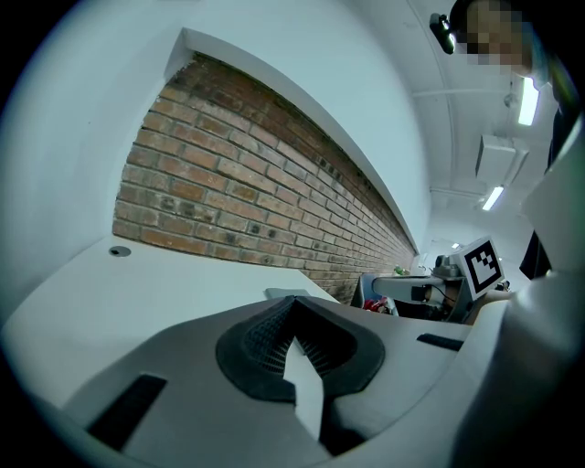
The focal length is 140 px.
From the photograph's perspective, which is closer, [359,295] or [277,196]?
[277,196]

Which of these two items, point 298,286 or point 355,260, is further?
point 355,260

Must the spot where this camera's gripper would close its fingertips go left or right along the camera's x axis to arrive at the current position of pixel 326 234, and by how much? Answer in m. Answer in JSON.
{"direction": "right", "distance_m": 0.185}

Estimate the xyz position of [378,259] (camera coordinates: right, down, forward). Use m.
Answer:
(0.972, 0.331, 1.420)

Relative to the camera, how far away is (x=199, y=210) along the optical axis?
0.41m

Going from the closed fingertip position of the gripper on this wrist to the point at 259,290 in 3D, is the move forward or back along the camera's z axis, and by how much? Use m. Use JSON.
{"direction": "forward", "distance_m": 0.282}

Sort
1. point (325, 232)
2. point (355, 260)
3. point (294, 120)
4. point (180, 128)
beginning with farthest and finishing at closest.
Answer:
point (355, 260), point (325, 232), point (294, 120), point (180, 128)

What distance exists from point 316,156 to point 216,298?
2.261ft

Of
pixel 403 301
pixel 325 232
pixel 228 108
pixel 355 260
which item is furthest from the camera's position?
pixel 355 260

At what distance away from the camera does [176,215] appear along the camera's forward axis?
370 millimetres

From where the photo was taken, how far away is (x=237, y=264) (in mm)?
507

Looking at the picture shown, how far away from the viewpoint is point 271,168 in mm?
518

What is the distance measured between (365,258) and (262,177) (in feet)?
3.72

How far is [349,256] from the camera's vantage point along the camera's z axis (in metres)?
1.00

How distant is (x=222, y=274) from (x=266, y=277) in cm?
16.4

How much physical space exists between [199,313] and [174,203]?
348mm

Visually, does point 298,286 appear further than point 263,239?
No

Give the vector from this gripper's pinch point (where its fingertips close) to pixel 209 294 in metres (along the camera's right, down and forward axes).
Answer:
(-0.205, 0.099, 0.170)

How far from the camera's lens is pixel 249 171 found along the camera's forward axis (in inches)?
18.63

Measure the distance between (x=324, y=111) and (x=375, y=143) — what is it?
404 mm

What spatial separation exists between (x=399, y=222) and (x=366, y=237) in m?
0.82

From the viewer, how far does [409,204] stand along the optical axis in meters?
1.28

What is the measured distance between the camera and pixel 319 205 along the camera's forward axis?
0.71m

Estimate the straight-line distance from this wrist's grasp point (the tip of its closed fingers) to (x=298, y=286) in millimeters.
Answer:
436

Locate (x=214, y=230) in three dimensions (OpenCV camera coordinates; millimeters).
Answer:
(-281, 2, 452)

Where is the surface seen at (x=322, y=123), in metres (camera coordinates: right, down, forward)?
(0.122, -0.457, 0.502)

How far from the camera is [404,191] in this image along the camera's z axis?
1.09m
